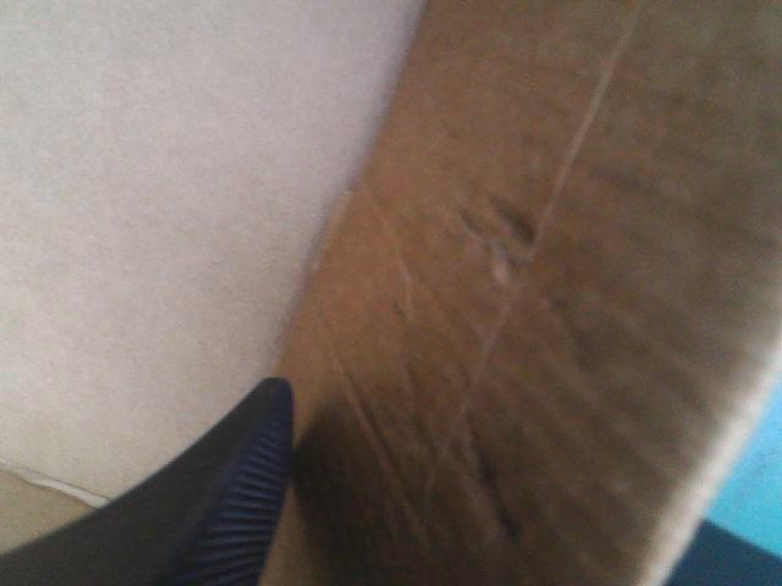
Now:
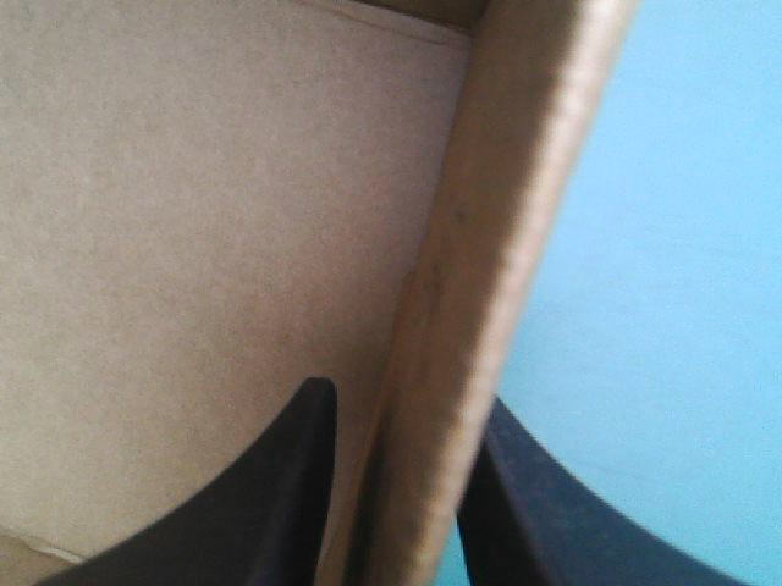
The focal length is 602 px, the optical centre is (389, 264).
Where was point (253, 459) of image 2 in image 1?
on the gripper
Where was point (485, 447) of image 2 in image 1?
on the gripper
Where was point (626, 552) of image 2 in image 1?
on the gripper
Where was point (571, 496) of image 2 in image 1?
on the gripper
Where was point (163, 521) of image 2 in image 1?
on the gripper
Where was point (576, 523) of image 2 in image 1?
on the gripper
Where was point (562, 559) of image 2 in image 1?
on the gripper
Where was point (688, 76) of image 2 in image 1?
out of view
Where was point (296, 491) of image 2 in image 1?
on the gripper
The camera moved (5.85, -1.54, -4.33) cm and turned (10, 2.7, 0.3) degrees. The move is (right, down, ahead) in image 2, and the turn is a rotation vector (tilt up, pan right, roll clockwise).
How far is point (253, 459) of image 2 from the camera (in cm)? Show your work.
Match in image 1: it moves with the camera, so can't triangulate
Depth by eye ~ 8.7 cm
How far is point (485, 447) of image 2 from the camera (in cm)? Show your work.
Match in image 1: it moves with the camera, so can't triangulate
Depth by eye ~ 9.3 cm
